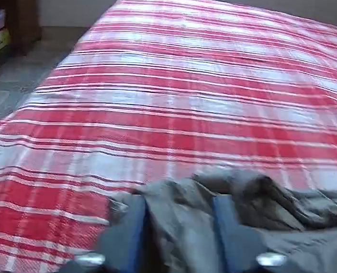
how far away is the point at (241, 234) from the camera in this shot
9.2 centimeters.
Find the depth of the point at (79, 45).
73.3 centimeters.
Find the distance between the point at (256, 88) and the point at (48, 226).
49.0 centimeters.
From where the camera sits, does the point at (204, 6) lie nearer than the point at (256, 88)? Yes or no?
No.
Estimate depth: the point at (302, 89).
63.9 centimeters.
